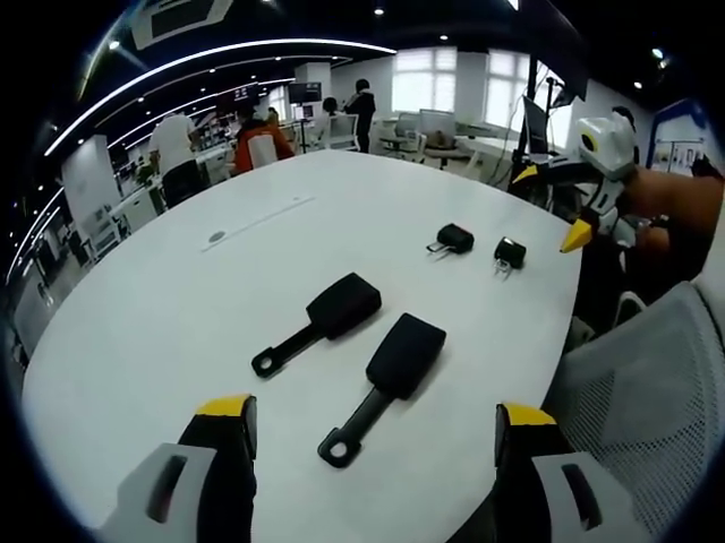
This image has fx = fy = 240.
<question>Based on this photo, what's the distance between the spot at pixel [482, 401] and the spot at pixel [227, 292]?
A) 0.076m
B) 0.160m
C) 0.337m</question>
<answer>C)</answer>
<question>The spot at pixel [346, 356] — depth?
A) 0.140m
B) 0.228m
C) 0.369m</question>
<answer>B)</answer>
<question>Estimate the real-world distance between the spot at pixel [380, 223] and the spot at pixel [313, 169].
A) 0.460m
B) 0.779m</question>
<answer>A)</answer>
<question>Give me the depth of the spot at pixel [344, 316].
A) 1.994m
B) 0.982m
C) 0.238m
D) 0.483m</question>
<answer>C)</answer>
<question>whats closer to the camera the spot at pixel [380, 223] or the spot at pixel [227, 292]
A) the spot at pixel [380, 223]
B) the spot at pixel [227, 292]</question>
<answer>B)</answer>
